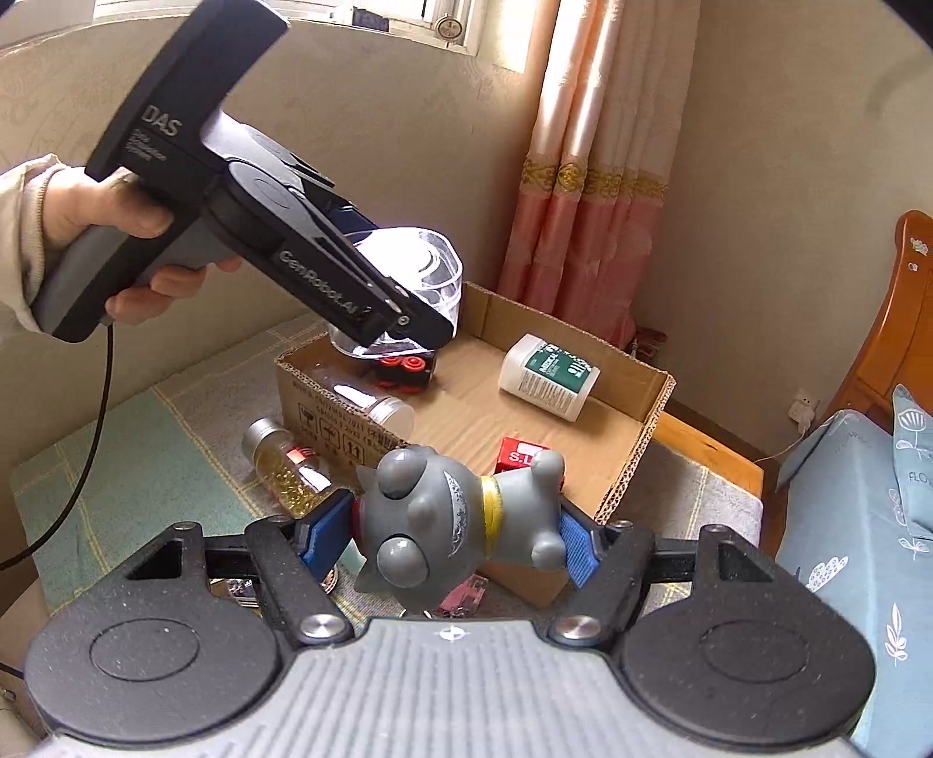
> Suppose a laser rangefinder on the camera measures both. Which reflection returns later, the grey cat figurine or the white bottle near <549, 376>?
the white bottle
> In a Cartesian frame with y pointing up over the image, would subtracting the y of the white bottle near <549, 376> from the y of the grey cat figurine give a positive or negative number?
negative
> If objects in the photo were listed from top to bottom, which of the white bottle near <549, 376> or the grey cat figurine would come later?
the grey cat figurine
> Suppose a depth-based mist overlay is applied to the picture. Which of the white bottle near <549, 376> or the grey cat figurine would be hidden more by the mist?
the white bottle
